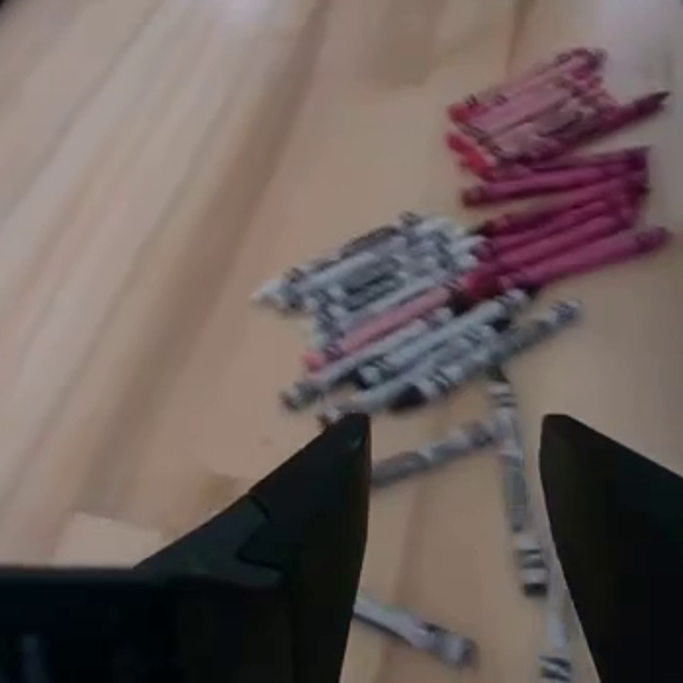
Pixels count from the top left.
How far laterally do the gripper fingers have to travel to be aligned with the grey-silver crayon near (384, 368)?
Left 1.8 cm.
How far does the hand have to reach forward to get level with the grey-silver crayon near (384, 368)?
Around 14.4 cm.
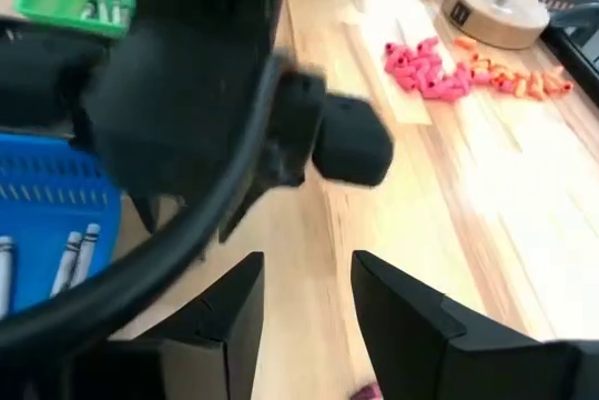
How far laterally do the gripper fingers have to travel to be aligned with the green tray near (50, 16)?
Left 18.9 cm.
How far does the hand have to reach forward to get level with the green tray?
Around 21.5 cm.
